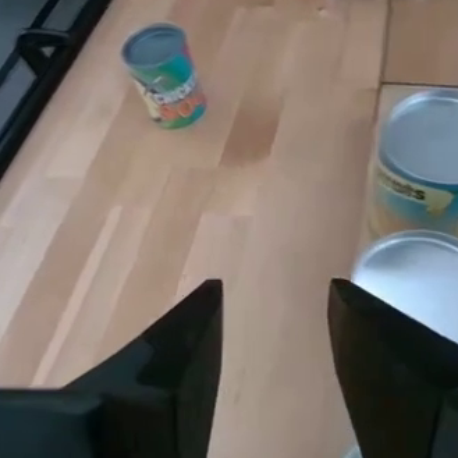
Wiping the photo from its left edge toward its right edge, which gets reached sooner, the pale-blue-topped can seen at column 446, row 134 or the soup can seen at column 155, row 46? the soup can
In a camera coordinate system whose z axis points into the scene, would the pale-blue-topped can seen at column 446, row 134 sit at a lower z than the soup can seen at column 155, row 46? yes
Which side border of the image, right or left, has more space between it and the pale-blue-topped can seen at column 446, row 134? left
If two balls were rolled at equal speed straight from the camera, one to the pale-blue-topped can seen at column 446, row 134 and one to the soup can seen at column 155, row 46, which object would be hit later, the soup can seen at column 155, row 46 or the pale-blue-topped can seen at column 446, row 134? the soup can
